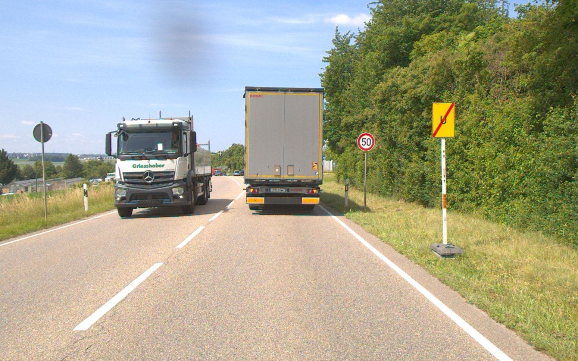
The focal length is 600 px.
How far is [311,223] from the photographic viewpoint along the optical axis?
16820mm

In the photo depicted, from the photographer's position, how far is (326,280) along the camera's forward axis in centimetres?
826

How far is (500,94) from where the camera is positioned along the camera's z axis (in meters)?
16.3

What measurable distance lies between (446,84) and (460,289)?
13713 millimetres

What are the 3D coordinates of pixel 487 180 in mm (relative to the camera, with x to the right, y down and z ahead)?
(5206, -1, 15757)

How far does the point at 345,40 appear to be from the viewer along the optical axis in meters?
50.0

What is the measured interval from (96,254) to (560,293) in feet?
26.1

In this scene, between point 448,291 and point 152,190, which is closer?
point 448,291

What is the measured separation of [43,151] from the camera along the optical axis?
1920 cm

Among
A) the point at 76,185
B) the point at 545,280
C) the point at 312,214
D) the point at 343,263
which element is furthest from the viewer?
the point at 76,185

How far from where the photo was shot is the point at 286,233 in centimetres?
1411

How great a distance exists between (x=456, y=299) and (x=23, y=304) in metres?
5.14

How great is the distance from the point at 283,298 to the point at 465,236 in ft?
20.3

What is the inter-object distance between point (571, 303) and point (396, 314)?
6.38 ft

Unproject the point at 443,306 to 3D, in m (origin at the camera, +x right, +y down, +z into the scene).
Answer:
(1.75, 1.36, 6.84)

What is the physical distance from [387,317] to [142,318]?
98.3 inches

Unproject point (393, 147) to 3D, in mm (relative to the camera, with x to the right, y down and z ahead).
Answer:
(4629, -1385, 26714)

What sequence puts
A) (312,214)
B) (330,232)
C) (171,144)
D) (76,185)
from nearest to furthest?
(330,232)
(312,214)
(171,144)
(76,185)

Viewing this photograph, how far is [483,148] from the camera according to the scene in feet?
52.8

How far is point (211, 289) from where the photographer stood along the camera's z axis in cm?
773

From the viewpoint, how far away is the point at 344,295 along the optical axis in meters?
7.40

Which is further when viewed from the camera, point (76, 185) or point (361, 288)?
point (76, 185)

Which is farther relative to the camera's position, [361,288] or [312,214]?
[312,214]
